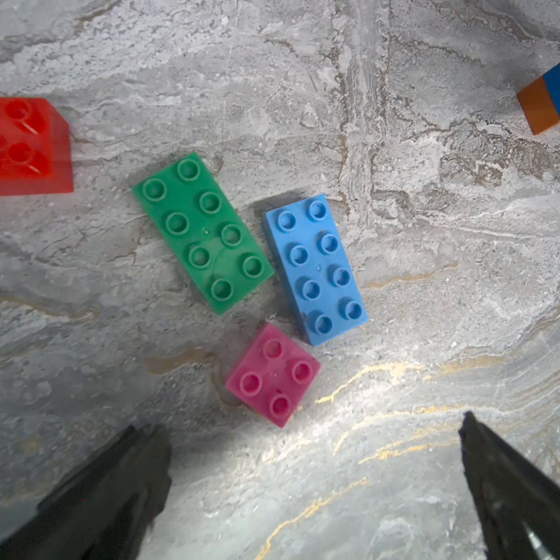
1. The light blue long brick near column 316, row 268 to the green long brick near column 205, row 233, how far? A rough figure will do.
2 in
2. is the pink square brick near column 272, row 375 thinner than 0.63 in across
no
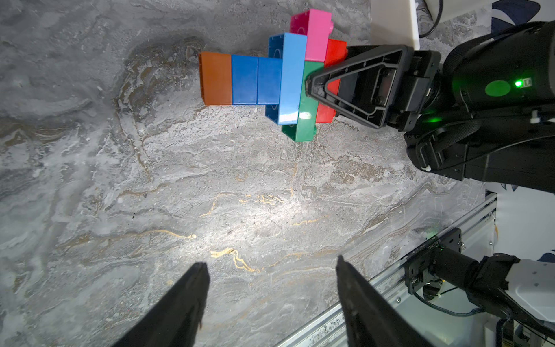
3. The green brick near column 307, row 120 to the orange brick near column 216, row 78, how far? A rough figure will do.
3 in
